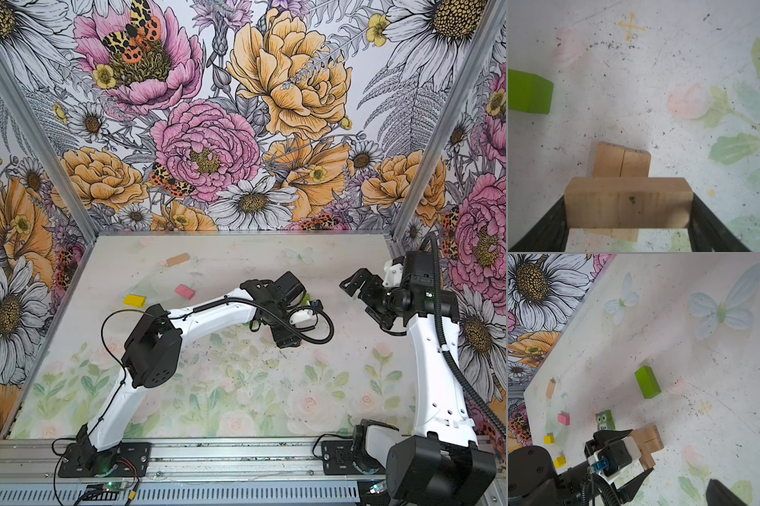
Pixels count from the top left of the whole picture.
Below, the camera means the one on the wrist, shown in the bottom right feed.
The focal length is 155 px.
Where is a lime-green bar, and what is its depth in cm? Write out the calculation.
Location: (647, 382)
Edges: (641, 367), (654, 397)
Apparent span = √((654 − 641)² + (397 − 367)²) = 33 px
Physical span ≈ 6.5 cm
Depth = focal length × physical span ÷ apparent span = 155 × 6.5 ÷ 33 = 30.5 cm
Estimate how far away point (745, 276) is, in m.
0.239
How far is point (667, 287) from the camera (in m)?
0.318
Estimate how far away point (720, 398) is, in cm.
26.7
